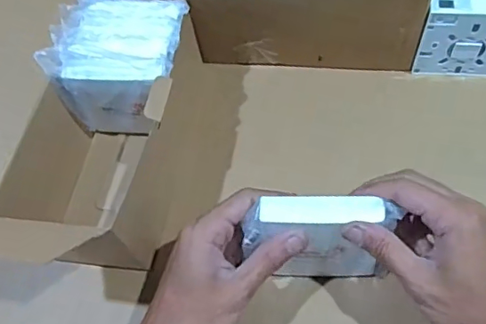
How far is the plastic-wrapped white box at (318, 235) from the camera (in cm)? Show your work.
Endpoints: (242, 220), (403, 219)
Real size ≈ 12.1 cm
Size in the image = √((403 - 242)² + (220 - 219)²) = 161 px
Focal length ≈ 510 px
Depth = focal length · real size / size in the image = 510 · 12.1 / 161 = 38.3 cm
